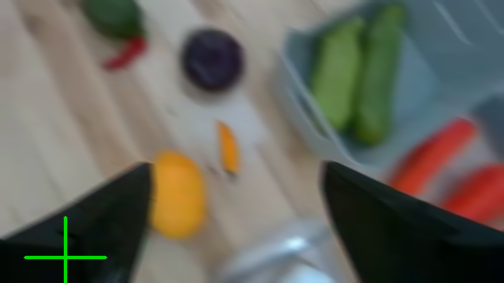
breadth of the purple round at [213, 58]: 59 mm.
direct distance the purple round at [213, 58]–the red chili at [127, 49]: 108 mm.
